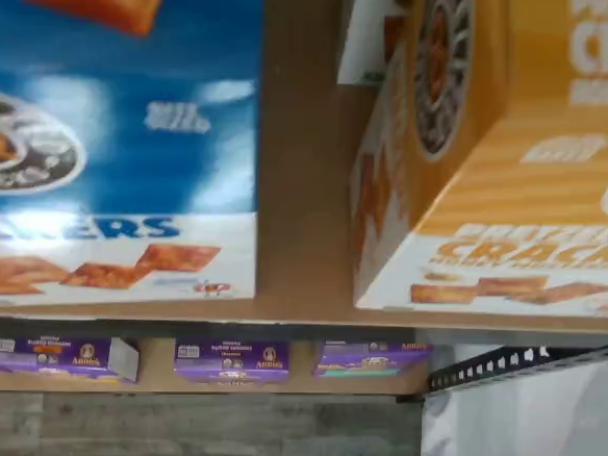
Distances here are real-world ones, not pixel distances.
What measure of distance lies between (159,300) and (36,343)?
50.3cm

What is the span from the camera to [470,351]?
3.108 ft

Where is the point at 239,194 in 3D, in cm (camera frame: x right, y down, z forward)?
(-1.8, -1.0, 18.0)

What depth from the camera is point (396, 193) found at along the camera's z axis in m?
0.219

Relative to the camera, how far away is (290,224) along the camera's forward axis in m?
0.332

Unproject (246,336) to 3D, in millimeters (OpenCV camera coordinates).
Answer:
(-33, 62, 356)

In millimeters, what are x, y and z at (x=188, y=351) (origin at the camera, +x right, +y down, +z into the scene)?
(-138, 148, 752)

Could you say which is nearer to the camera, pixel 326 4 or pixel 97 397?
pixel 326 4

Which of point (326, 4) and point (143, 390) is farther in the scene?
point (143, 390)

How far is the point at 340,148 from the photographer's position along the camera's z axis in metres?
0.347

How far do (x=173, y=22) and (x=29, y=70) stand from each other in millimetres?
29

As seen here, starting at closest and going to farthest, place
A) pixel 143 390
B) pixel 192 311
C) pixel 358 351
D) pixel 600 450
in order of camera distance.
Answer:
pixel 192 311
pixel 600 450
pixel 358 351
pixel 143 390

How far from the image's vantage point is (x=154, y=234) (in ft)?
0.694

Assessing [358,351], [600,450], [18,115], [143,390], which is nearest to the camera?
[18,115]

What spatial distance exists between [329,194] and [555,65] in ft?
0.716

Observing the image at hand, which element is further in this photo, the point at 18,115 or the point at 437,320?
the point at 437,320

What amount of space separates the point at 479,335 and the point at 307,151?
5.71 inches

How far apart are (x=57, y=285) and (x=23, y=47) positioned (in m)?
0.172

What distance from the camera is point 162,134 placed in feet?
0.476

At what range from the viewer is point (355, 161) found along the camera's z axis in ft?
1.045

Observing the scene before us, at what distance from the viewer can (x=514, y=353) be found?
66.2 centimetres

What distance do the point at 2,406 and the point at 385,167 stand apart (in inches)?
37.05

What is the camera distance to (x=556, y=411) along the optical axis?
2.243 ft
